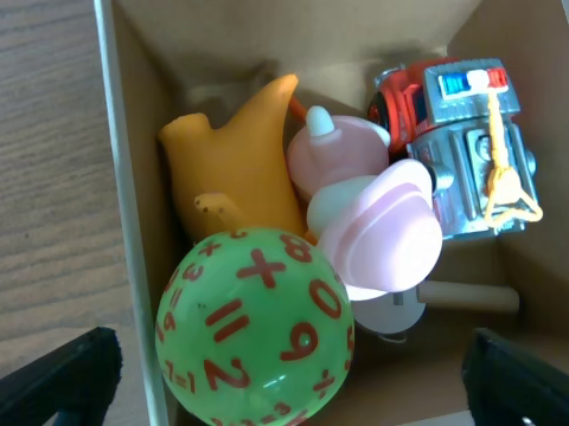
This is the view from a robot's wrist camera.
If the robot finishes with the orange toy at (230, 179) and moves on to the pink toy at (338, 147), is its sideways motion in the image to the right or left? right
Suppose I rotate this shot 90° clockwise to make it portrait. Will the pink toy at (338, 147) sit lower or higher in the frame than the orange toy at (230, 179)? lower
